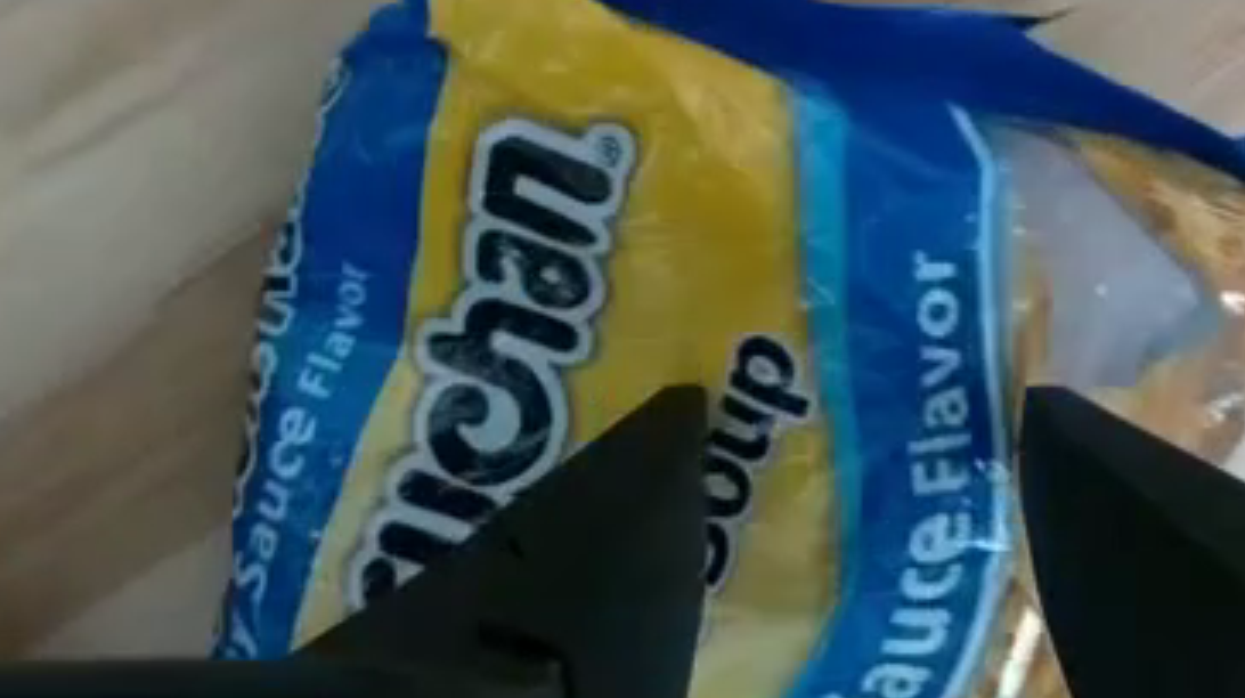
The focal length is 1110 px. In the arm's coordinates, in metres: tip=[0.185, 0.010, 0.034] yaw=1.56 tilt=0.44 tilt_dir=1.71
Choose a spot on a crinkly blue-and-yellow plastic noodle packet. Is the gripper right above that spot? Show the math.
Crinkly blue-and-yellow plastic noodle packet: at (754, 408)
Going straight down, the gripper lands at: (856, 432)
Gap right in the picture ≈ -0.010 m
Gap up in the picture ≈ 0.003 m
Picture right, in the arm's axes = (cos(yaw), sin(yaw)) = (cos(1.56), sin(1.56)) = (0.011, 1.000)
Picture up, in the arm's axes = (-sin(yaw), cos(yaw)) = (-1.000, 0.011)
Move = gap right × picture right + gap up × picture up = -0.010 × (0.011, 1.000) + 0.003 × (-1.000, 0.011) = (-0.003, -0.010) m
Goal = tip + move = (0.185, 0.010) + (-0.003, -0.010) = (0.182, 0.000) m
Distance to move = √((-0.003)² + (-0.010)²) = 0.010 m
Lined up (within 0.02 m)? 0.010 < 0.02, so yes
